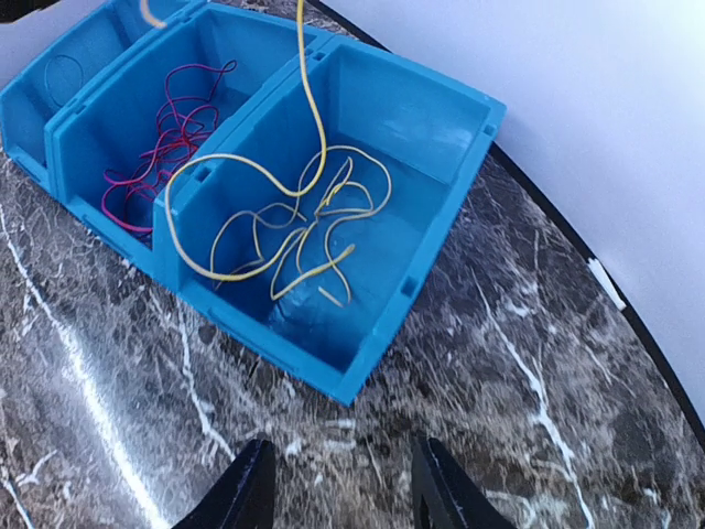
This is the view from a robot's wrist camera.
Before approaching the bin at (369, 116), how far must I move horizontally and vertically to be lined up? Roughly is fine. Answer in a sentence. Move 2 centimetres right and 7 centimetres up.
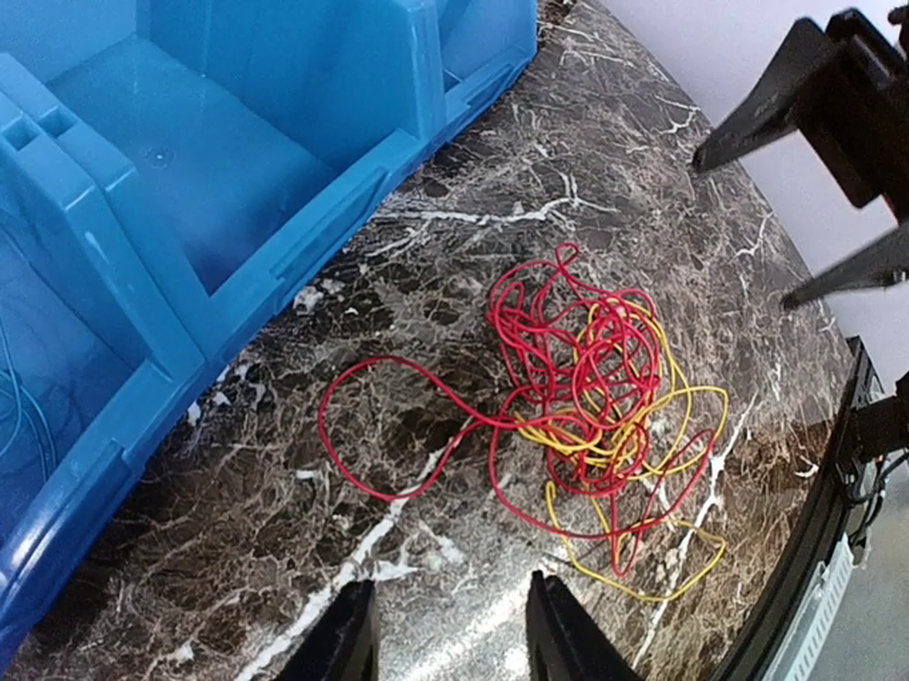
Before approaching the bin at (385, 85), how far must I move horizontally and vertically to be lined up? Roughly is fine. Answer in a sentence. Move 3 centimetres left and 11 centimetres up.
